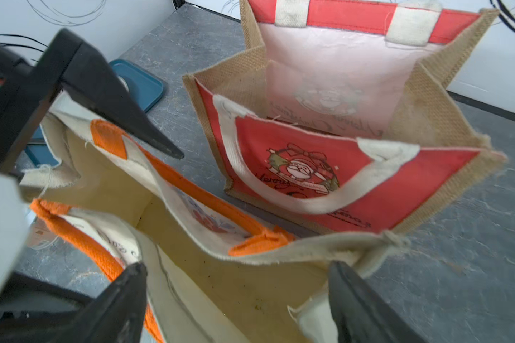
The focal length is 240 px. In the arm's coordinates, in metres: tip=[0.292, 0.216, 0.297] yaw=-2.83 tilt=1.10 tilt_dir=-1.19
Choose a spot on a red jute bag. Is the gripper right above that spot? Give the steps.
Red jute bag: at (348, 184)
Going straight down, the gripper lands at: (267, 309)
Error right in the image ≈ 0.086 m
Error up in the image ≈ 0.082 m
Image right, in the arm's axes = (cos(yaw), sin(yaw)) = (cos(-2.83), sin(-2.83)) = (-0.952, -0.307)
Image up, in the arm's axes = (-sin(yaw), cos(yaw)) = (0.307, -0.952)
Move = error right · image right + error up · image up = 0.086 · (-0.952, -0.307) + 0.082 · (0.307, -0.952) = (-0.057, -0.104) m
New position = tip + move = (0.292, 0.216) + (-0.057, -0.104) = (0.235, 0.112) m
Length of the move = √((-0.057)² + (-0.104)²) = 0.119 m
Lined up (within 0.02 m)? 0.119 ≥ 0.02, so no
